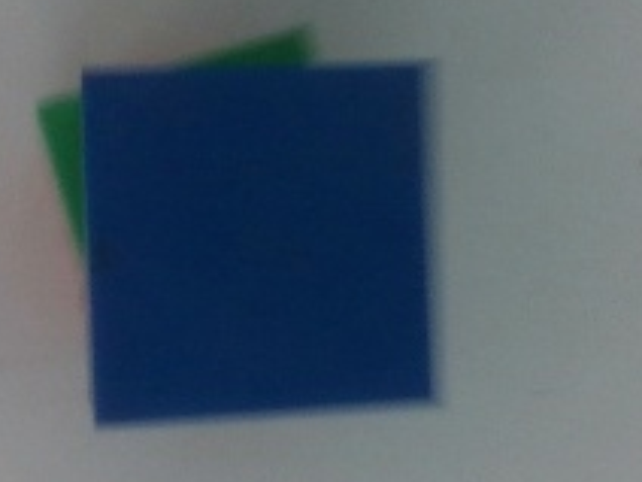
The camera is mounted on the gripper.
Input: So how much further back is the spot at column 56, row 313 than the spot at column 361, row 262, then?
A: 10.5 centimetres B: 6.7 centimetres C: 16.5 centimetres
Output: A
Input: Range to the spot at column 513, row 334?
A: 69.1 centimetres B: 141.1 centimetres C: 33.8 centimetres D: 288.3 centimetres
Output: C
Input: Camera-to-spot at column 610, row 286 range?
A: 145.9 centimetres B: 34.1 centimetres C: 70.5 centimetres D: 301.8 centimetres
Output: B
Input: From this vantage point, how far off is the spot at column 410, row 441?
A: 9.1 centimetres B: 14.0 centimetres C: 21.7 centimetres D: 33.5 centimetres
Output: D
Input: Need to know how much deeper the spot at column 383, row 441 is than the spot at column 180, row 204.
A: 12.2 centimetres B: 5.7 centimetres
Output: A
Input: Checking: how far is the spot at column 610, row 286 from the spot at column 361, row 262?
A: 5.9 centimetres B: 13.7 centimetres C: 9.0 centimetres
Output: B
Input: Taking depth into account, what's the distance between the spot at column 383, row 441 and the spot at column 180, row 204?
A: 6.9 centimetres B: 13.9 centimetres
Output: B
